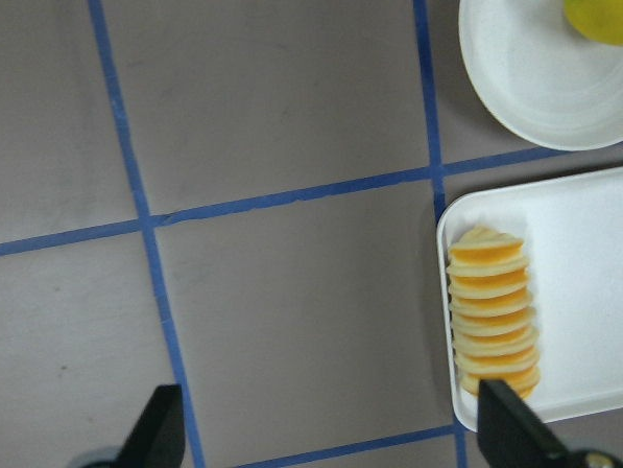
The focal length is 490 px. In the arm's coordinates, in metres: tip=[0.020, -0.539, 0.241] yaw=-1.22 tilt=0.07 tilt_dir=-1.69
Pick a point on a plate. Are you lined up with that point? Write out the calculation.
Plate: at (568, 217)
Spot straight below the gripper: (288, 246)
Gap right in the picture ≈ 0.236 m
Gap up in the picture ≈ 0.017 m
Picture right, in the arm's axes = (cos(yaw), sin(yaw)) = (cos(-1.22), sin(-1.22)) = (0.344, -0.939)
Picture up, in the arm's axes = (-sin(yaw), cos(yaw)) = (0.939, 0.344)
Move = gap right · picture right + gap up · picture up = 0.236 · (0.344, -0.939) + 0.017 · (0.939, 0.344) = (0.097, -0.216) m
Goal = tip + move = (0.020, -0.539) + (0.097, -0.216) = (0.117, -0.755) m
Distance to move = √(0.097² + (-0.216)²) = 0.237 m
Lined up (within 0.02 m)? 0.237 ≥ 0.02, so no
